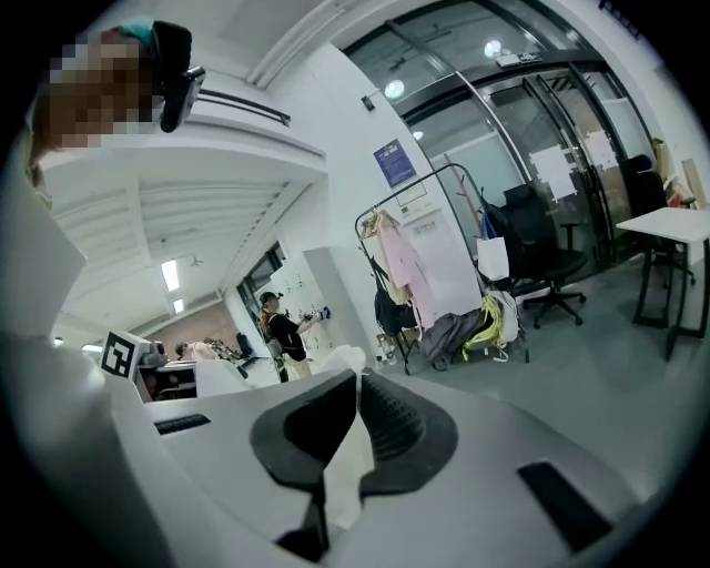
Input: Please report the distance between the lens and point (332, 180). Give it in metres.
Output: 1.87 metres.
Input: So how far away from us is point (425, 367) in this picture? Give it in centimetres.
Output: 149 centimetres.
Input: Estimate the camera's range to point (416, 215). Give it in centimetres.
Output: 158 centimetres.
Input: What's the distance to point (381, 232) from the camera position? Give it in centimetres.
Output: 120 centimetres.
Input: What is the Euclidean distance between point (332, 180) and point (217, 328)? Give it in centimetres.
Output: 596 centimetres.
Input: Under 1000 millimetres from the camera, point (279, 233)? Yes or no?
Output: No.
